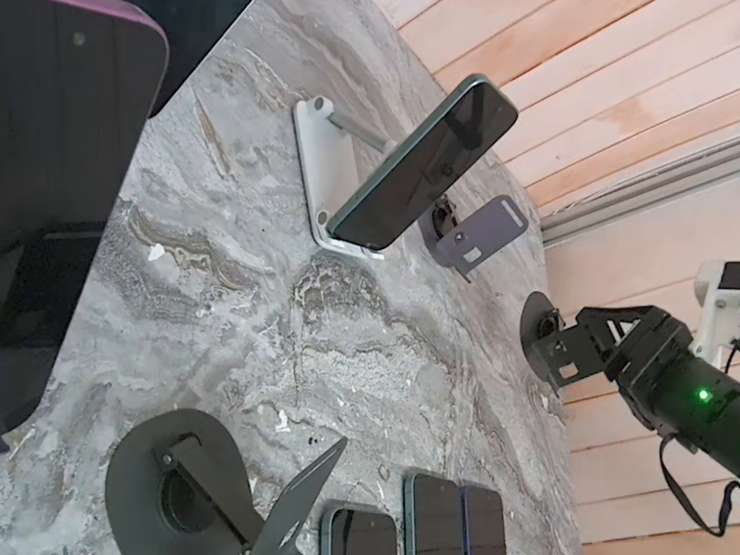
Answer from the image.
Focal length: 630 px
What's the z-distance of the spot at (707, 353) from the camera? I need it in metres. 0.489 m.
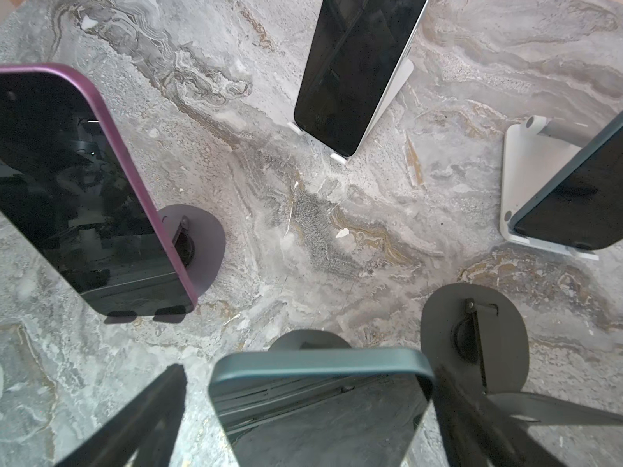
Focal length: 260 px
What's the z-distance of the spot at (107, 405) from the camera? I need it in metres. 0.207 m.
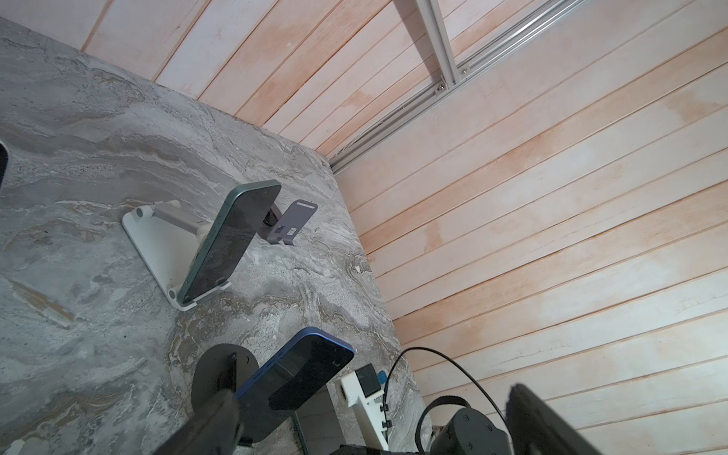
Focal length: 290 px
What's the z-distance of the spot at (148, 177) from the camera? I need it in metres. 0.359 m.
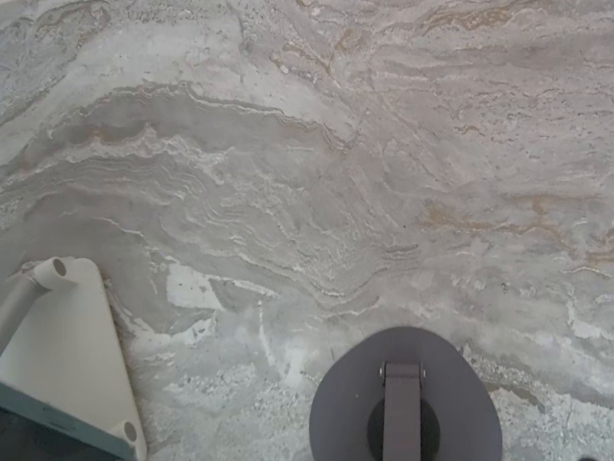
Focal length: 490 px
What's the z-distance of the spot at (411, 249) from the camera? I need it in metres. 0.247 m.
